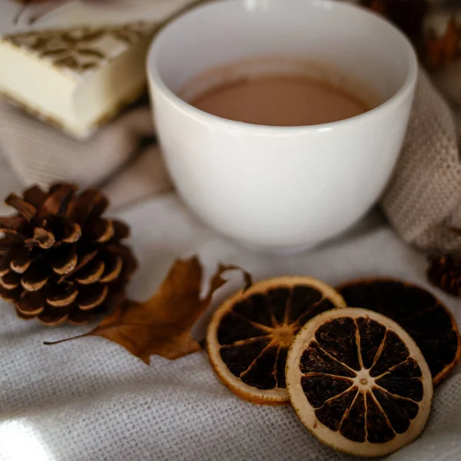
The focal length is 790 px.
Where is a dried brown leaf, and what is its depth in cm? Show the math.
Pixel: (164, 313)
Endpoints: (45, 343), (239, 267)
Size in pixels = sqrt((239 - 45)**2 + (343 - 267)**2) = 208 px
Actual size ~ 8.3 cm
Distance from the camera = focal length * actual size / size in pixels = 790 * 8.3 / 208 = 31.5 cm
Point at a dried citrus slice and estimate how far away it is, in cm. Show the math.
Pixel: (358, 381)
Endpoints: (307, 324), (410, 441)
Size in pixels = sqrt((410 - 307)**2 + (441 - 324)**2) = 156 px
Actual size ~ 5.5 cm
Distance from the camera = focal length * actual size / size in pixels = 790 * 5.5 / 156 = 27.9 cm
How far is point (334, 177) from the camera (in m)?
0.295
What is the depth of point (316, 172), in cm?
29.1
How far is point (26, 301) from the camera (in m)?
0.301
